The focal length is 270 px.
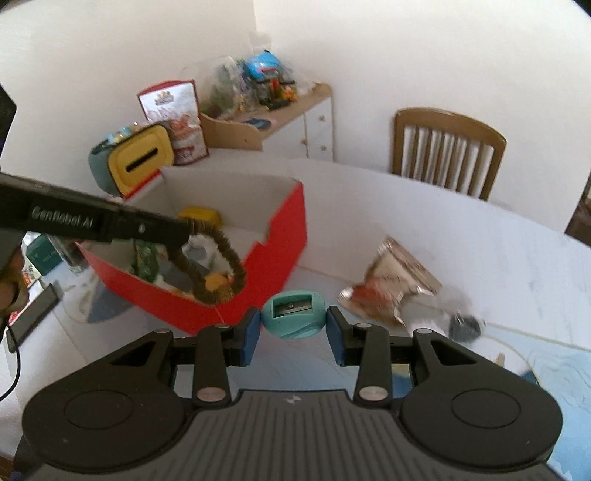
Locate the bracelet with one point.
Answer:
(222,263)

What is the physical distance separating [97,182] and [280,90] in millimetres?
713

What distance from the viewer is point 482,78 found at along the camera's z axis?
71.6 centimetres

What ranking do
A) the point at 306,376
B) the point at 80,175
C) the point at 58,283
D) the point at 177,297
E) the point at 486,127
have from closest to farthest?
the point at 177,297, the point at 306,376, the point at 58,283, the point at 80,175, the point at 486,127

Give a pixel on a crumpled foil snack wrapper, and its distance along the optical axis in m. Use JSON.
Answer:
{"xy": [393, 283], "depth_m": 0.296}

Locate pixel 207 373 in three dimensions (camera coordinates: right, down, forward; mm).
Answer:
(-22, 33, 64)

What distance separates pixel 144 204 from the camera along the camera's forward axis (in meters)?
0.422

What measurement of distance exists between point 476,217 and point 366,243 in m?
0.235

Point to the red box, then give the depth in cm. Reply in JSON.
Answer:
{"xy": [284, 237], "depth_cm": 33.4}

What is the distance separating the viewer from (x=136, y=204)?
40.4cm

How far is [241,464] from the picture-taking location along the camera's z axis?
0.036 meters

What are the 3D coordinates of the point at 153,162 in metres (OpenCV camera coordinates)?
(-0.338, -0.204, 0.584)

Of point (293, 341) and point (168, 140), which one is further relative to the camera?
point (168, 140)

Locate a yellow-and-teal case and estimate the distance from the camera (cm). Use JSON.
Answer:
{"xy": [133, 159], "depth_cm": 53.0}

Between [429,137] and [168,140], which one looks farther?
[429,137]

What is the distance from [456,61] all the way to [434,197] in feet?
2.398

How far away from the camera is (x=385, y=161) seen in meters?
1.172

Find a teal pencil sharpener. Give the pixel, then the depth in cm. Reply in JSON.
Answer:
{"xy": [294, 313], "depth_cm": 13.3}

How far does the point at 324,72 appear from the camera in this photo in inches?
39.70

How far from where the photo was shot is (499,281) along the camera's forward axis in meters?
0.329

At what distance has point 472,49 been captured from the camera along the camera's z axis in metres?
0.659

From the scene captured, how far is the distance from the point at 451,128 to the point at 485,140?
13.8 cm

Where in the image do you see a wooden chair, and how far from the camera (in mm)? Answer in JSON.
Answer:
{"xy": [447, 152], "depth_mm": 929}
